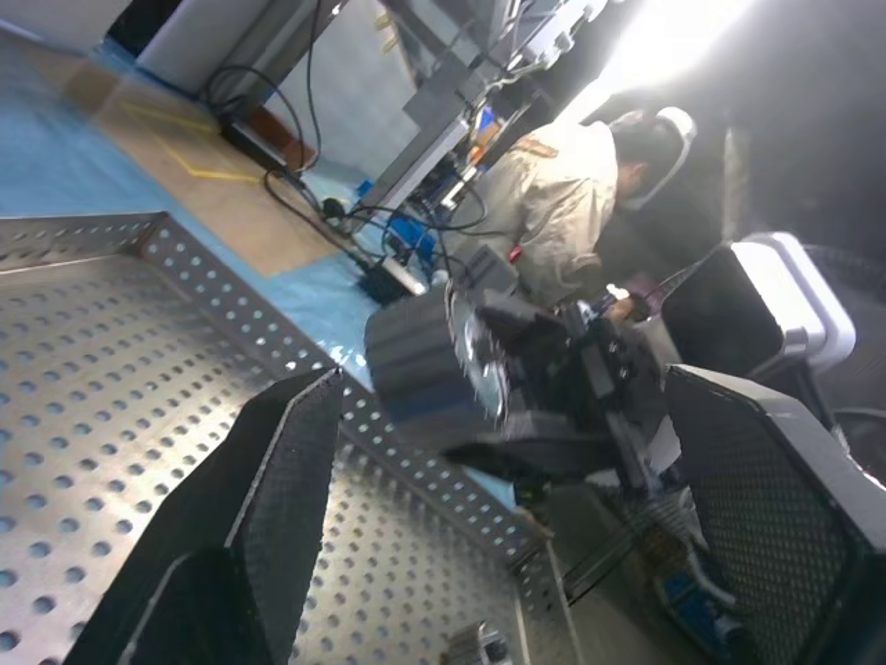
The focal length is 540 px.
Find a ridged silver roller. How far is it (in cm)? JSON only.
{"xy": [435, 359], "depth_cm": 13.3}
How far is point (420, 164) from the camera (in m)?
0.88
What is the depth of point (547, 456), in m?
0.17
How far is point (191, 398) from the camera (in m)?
0.31
